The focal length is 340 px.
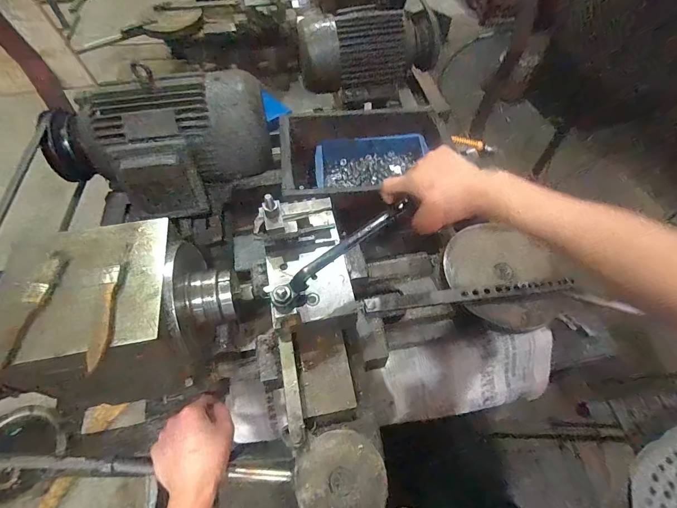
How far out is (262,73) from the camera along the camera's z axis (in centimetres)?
121.2

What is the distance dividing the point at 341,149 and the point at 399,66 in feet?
0.961

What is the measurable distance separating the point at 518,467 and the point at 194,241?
1.221m

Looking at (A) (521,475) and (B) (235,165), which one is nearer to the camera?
(B) (235,165)

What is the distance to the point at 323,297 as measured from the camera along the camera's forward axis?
1.545 ft

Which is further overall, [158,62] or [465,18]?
[158,62]

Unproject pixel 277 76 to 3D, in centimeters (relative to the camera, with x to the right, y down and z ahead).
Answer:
(-21.5, -62.9, 121.7)

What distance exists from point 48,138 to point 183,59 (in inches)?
28.43

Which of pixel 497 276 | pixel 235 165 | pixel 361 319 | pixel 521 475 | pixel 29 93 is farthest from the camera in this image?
pixel 521 475

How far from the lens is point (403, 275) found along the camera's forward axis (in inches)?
23.13

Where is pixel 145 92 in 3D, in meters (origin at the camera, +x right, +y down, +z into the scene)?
(-0.325, -0.271, 0.576)

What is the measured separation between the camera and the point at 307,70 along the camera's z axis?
2.989ft

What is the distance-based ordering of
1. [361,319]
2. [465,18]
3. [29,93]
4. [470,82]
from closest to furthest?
[361,319]
[29,93]
[465,18]
[470,82]

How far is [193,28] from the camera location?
1.108 meters

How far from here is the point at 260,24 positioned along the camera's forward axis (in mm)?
1112

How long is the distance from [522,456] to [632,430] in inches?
25.77

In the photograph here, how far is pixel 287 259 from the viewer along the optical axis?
1.661 feet

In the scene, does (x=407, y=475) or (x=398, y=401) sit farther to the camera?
(x=407, y=475)

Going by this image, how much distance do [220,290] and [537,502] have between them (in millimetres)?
1246

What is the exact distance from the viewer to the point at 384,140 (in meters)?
0.779

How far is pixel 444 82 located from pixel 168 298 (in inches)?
39.12

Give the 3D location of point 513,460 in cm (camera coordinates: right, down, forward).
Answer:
(58.2, 68.7, 114.0)

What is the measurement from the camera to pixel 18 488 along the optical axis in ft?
1.708
